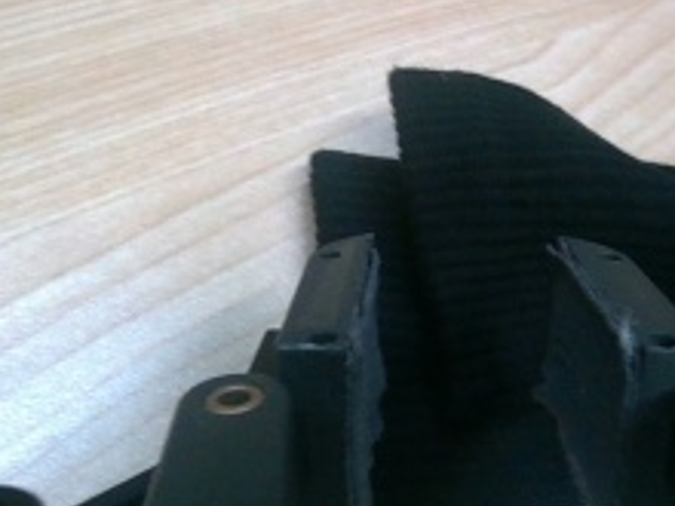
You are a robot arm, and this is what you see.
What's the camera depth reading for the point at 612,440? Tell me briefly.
Roughly 6.8cm.

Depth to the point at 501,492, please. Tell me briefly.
Looks like 10.3cm.

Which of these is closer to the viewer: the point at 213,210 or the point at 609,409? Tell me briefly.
The point at 609,409 is closer to the camera.

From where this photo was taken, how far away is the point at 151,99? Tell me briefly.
It's 15.3cm away.

